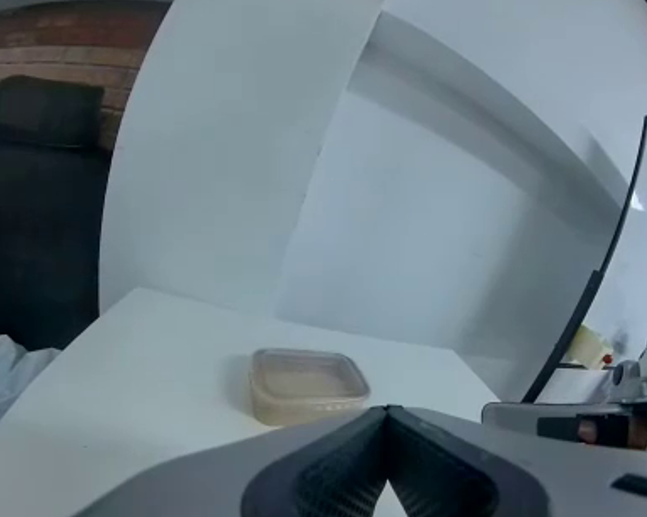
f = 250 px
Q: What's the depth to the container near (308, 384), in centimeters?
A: 30.6 cm
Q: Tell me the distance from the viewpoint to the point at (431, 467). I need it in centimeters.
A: 5.9 cm
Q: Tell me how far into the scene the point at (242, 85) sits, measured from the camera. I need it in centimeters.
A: 43.4 cm
